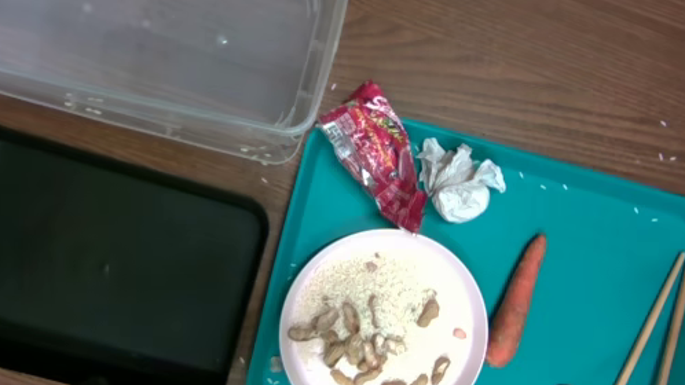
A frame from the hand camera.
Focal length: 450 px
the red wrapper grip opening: 55 millimetres
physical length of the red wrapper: 121 millimetres
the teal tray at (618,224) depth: 431 millimetres
